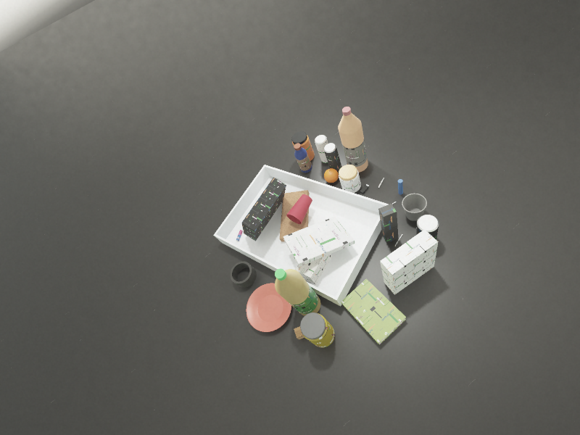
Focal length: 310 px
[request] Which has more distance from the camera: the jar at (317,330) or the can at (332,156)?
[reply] I think the can.
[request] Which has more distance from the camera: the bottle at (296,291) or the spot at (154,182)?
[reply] I think the spot at (154,182).
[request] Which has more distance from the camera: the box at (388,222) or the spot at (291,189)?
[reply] I think the spot at (291,189).
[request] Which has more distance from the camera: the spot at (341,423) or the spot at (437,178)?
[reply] I think the spot at (437,178).
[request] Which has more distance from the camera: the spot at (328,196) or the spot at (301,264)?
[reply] I think the spot at (328,196).
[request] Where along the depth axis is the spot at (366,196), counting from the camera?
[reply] 4.2 ft from the camera.
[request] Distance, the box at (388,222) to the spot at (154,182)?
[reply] My estimate is 4.3 ft.
